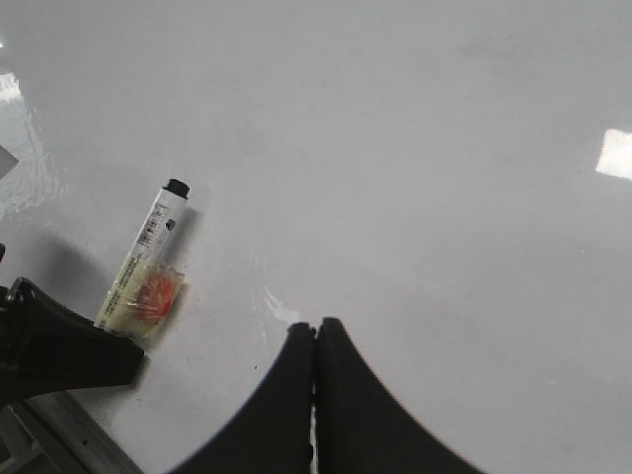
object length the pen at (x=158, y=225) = 96 mm
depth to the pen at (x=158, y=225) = 296 mm
